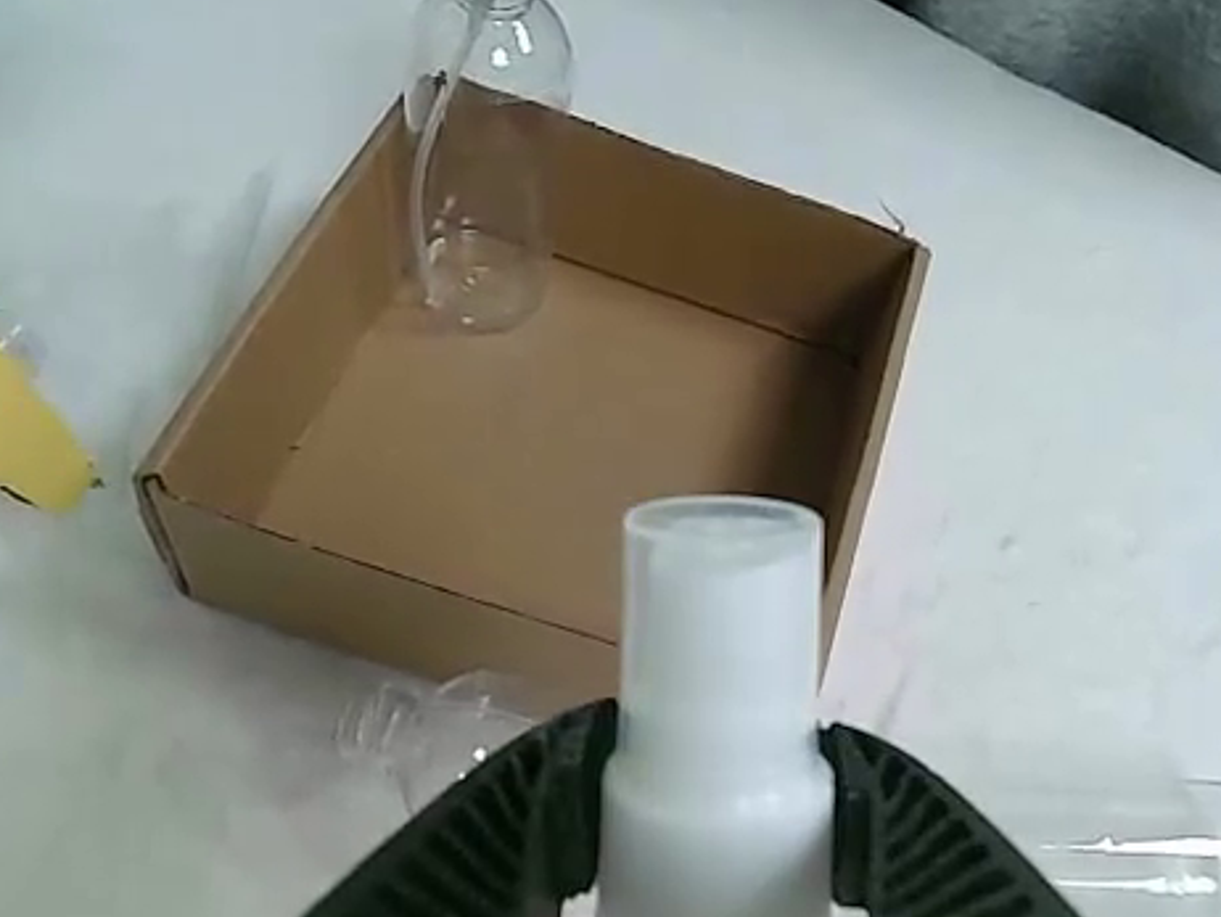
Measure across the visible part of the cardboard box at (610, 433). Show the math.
Physical size ≈ 15.4 cm
Edge pixels: (247, 315), (863, 515)
Size in the image = √((863 − 247)² + (515 − 315)²) = 648 px
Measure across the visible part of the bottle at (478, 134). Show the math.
Physical size ≈ 3.3 cm
Edge pixels: (416, 134), (551, 134)
Size in the image = 551 − 416 = 135 px
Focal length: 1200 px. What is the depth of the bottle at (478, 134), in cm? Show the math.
Distance = focal length × physical size ÷ size in the image = 1200 × 3.3 ÷ 135 = 29.3 cm
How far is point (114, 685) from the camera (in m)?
0.28
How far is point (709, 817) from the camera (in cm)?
11.8
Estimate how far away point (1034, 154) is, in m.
0.45
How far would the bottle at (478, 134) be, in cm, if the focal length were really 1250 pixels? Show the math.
Distance = focal length × physical size ÷ size in the image = 1250 × 3.3 ÷ 135 = 30.6 cm
